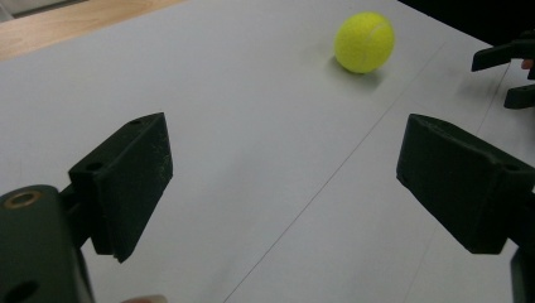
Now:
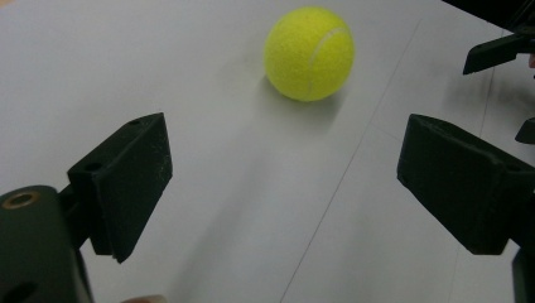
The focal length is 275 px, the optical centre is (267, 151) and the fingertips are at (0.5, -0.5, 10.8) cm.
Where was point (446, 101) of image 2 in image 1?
[458, 93]
